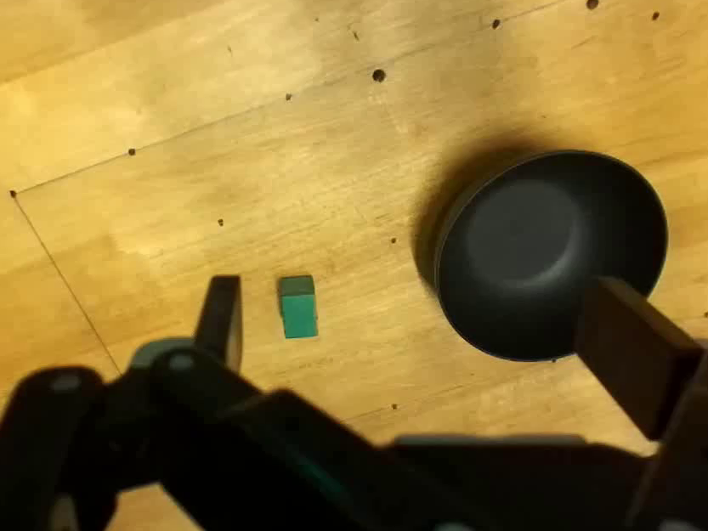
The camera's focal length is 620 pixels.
Give the pixel coordinates of a wooden table. Answer "null" if you can't see it.
x=164, y=64
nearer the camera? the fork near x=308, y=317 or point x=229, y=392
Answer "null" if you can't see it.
null
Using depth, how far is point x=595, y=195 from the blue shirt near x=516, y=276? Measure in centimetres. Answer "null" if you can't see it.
null
I need to know: is point x=417, y=271 over 40 cm from the camera? Write 1 for yes and 0 for no.
1
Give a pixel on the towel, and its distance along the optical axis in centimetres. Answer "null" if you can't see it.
null
Compared with point x=525, y=342, is point x=33, y=482 closer to the camera? Write 1 for yes and 0 for no.
1
